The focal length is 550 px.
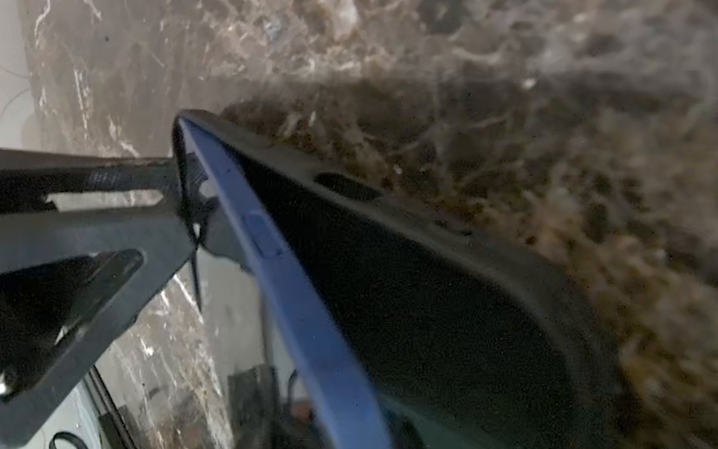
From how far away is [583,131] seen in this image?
0.079 metres

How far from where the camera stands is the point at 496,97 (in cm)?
8.9

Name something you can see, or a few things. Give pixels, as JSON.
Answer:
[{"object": "black phone case", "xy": [463, 297]}]

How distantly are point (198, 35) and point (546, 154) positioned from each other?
0.428ft

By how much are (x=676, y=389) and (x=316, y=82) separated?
8.8 cm

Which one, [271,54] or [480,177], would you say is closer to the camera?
[480,177]

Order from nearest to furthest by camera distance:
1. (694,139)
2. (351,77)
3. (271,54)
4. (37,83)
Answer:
(694,139), (351,77), (271,54), (37,83)

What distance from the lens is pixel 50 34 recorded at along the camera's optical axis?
0.374 metres

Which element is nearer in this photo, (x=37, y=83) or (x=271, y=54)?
(x=271, y=54)

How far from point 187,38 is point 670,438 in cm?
16.7

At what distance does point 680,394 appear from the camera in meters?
0.080

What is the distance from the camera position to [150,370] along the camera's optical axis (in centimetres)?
33.0

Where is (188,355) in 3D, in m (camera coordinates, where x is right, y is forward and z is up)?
(-0.080, 0.262, -0.055)

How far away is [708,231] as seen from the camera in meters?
0.070

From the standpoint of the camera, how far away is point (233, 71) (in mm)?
159

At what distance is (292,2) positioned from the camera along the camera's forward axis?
127 millimetres

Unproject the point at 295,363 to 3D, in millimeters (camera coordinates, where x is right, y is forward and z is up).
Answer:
(-10, 86, -19)
